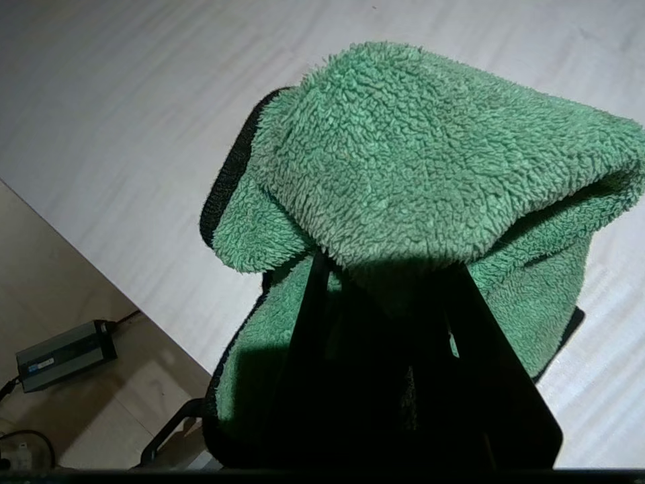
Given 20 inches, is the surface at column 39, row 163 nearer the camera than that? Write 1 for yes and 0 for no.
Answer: 1
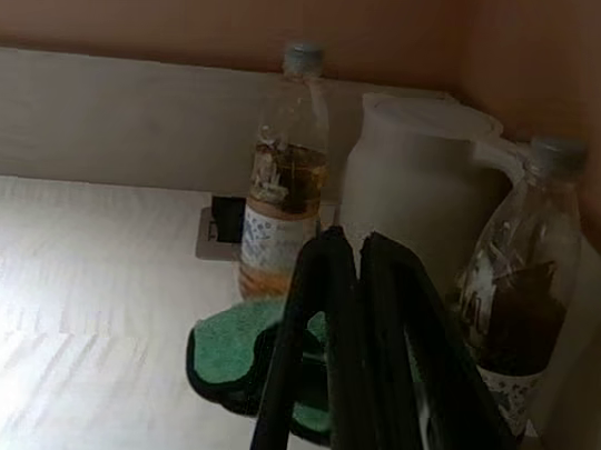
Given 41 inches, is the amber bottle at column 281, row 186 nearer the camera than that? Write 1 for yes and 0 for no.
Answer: 1
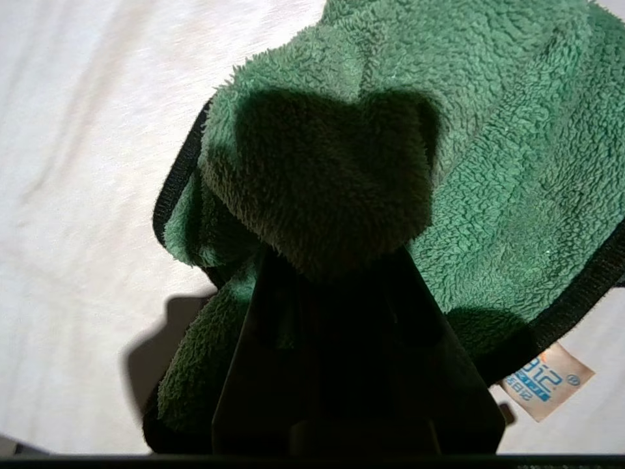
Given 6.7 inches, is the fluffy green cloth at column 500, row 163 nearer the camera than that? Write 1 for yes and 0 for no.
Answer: 1
